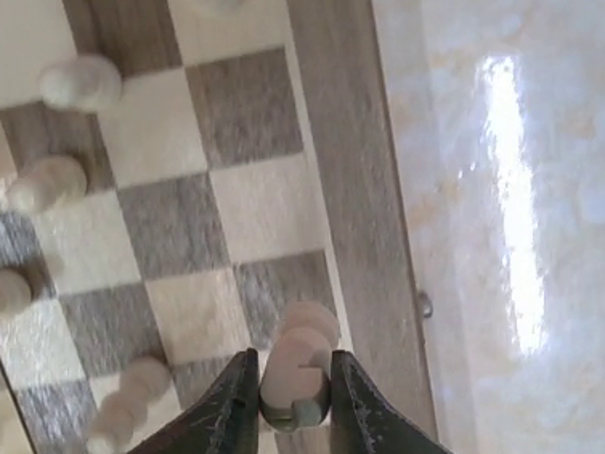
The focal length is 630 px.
point (50, 437) depth estimate (millimeters):
221
point (316, 320) depth estimate (millimeters):
162
point (204, 304) depth estimate (millimeters):
204
